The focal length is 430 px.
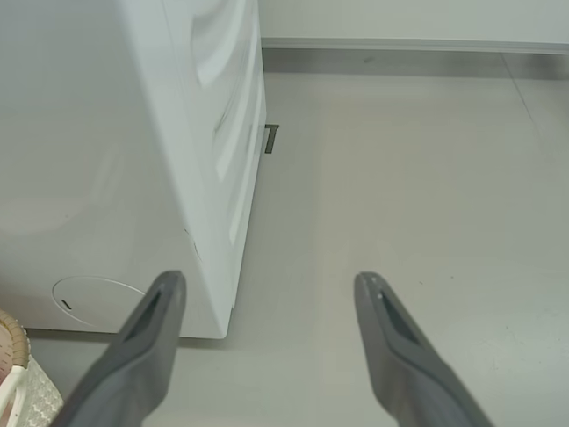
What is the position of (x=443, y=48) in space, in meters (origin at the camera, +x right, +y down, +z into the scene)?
(0.276, -0.285, 0.788)

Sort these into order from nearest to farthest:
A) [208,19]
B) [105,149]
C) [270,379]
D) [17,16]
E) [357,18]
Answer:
[17,16], [105,149], [208,19], [270,379], [357,18]

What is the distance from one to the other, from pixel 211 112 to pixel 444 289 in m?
0.33

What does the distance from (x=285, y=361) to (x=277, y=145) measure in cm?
37.0

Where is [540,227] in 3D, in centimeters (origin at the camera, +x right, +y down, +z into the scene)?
(32.5, 1.8, 56.8)

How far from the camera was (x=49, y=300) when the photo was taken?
1.283ft

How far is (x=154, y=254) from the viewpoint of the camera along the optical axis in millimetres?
329

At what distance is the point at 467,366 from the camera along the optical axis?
0.43m

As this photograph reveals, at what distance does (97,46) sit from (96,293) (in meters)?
0.24

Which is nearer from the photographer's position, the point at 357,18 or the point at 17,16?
the point at 17,16

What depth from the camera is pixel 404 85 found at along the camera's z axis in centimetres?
81.7

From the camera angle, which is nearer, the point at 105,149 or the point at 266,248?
the point at 105,149

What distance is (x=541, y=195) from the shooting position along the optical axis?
610 millimetres

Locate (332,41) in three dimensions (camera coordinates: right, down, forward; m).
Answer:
(0.084, -0.303, 0.792)

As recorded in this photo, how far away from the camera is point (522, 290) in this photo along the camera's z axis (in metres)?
0.50

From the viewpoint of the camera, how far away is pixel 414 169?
25.72 inches

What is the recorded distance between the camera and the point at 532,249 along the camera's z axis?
0.54 m

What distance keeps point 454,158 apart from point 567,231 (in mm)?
181

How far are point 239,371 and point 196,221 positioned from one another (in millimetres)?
193

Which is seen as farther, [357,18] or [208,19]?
[357,18]

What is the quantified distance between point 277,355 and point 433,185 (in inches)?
13.39

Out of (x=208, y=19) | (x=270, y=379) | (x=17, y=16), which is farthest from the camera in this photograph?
(x=270, y=379)

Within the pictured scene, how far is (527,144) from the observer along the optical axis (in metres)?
0.69
